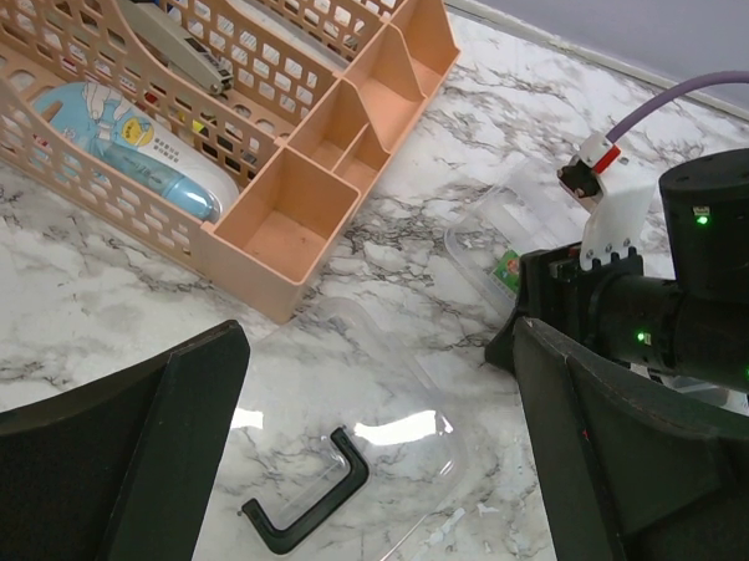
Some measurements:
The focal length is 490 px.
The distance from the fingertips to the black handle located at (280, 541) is 221 mm.
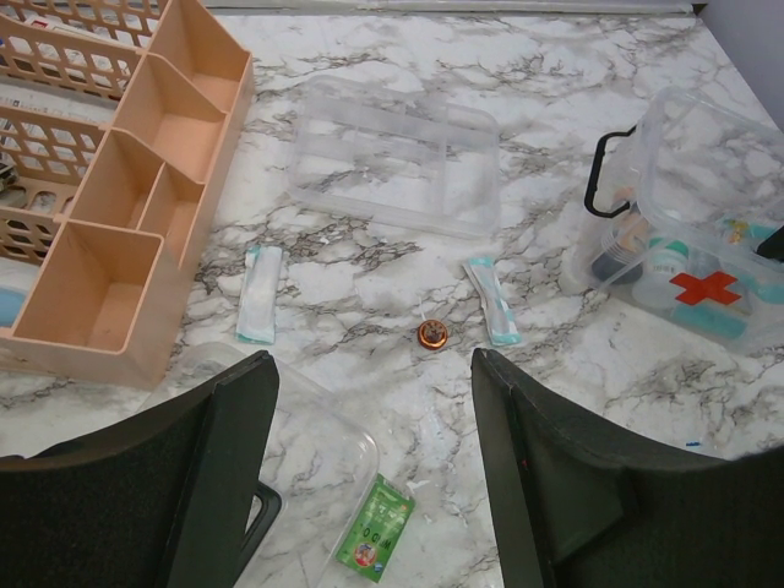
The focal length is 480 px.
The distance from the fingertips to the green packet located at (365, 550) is 229 mm.
